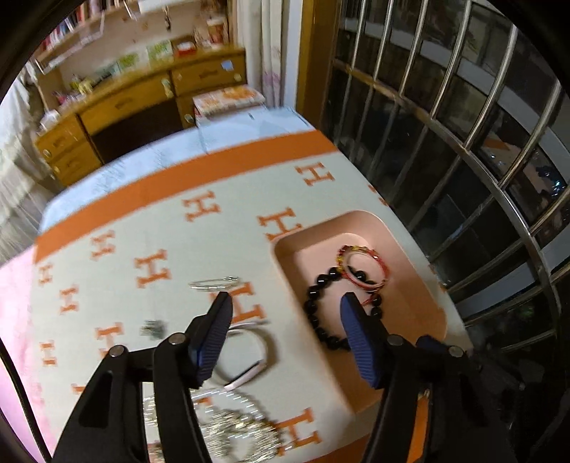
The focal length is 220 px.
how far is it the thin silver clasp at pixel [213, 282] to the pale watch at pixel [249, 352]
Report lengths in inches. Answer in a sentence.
Going straight from the thin silver clasp at pixel [213, 282] to the pale watch at pixel [249, 352] covers 3.4 inches.

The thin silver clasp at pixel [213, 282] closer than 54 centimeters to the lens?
yes

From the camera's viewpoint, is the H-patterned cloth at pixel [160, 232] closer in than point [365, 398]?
no

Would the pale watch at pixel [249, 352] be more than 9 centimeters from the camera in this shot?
yes

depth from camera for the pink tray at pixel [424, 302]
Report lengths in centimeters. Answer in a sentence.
The distance between the lens and the pink tray at pixel [424, 302] is 19.2 centimeters.

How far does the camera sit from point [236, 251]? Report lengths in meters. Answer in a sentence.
The estimated depth of point [236, 251] from the camera is 0.254 meters.

